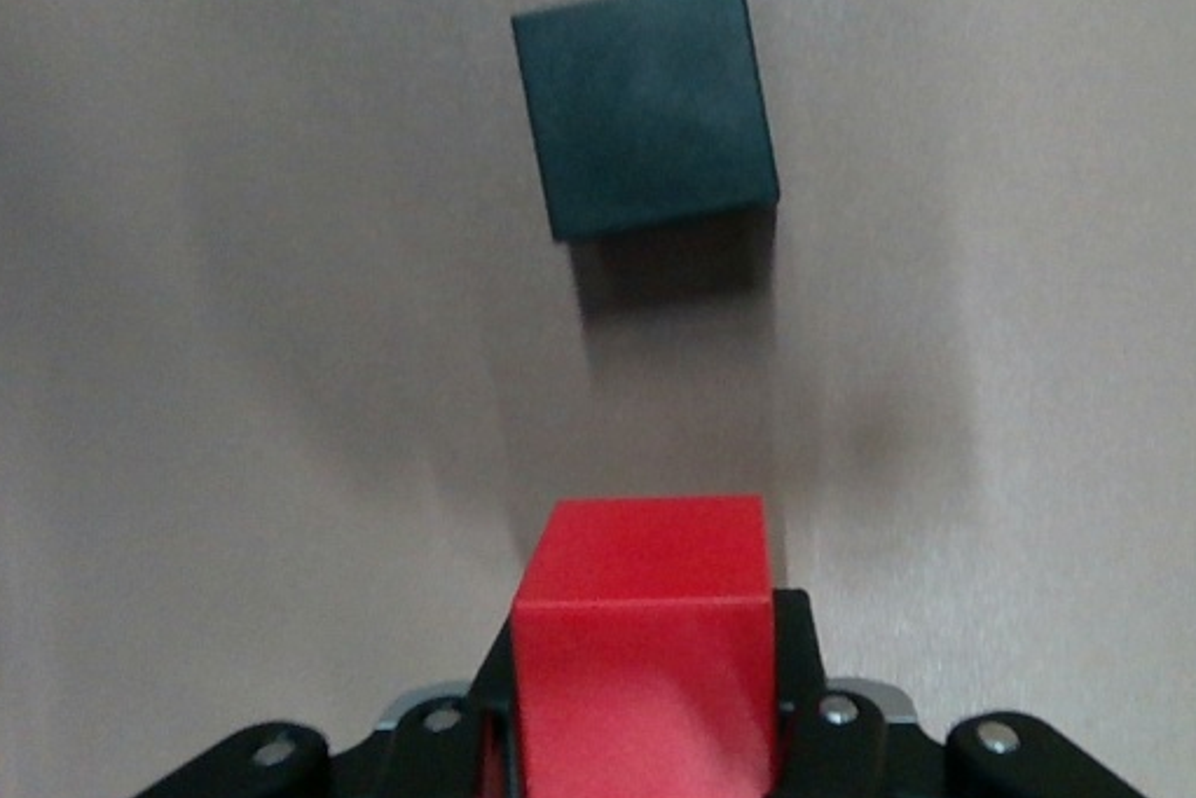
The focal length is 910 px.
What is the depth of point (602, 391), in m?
0.174
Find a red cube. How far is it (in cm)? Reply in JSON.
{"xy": [640, 621], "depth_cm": 12.0}
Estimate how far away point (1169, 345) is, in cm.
16.9
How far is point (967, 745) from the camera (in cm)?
10.7
